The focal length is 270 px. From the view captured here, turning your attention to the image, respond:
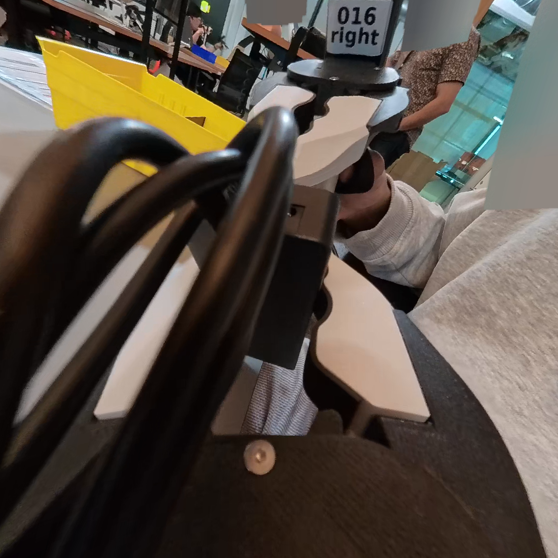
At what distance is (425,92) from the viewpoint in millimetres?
1611

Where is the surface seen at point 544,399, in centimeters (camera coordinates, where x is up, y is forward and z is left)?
(-7.2, 16.9, -15.8)

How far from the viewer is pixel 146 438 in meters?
0.037

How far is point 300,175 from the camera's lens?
0.377 feet

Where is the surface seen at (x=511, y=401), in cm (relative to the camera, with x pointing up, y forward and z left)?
(-7.7, 17.6, -14.4)

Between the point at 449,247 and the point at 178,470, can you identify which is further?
the point at 449,247

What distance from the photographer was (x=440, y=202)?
4542mm

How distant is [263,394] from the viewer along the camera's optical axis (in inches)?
8.09

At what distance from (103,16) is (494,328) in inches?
120.30

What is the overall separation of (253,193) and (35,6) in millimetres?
2947

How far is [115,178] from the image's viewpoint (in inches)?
13.53

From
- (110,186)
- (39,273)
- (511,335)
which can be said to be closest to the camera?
(39,273)

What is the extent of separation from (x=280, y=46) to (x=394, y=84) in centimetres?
166.1

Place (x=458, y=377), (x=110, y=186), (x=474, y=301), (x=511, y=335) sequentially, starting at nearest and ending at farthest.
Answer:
(x=458, y=377)
(x=511, y=335)
(x=474, y=301)
(x=110, y=186)

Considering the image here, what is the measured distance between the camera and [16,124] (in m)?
0.334

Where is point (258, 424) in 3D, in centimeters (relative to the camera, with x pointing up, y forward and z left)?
(-10.2, 18.5, 1.6)

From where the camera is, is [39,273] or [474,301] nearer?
[39,273]

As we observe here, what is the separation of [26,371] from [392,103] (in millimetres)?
188

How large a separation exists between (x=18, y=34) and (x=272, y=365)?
2801mm

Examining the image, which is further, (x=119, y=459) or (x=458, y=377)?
(x=458, y=377)

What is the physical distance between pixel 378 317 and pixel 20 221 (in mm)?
90

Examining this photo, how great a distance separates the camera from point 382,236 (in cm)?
30.5

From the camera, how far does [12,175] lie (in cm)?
26.1
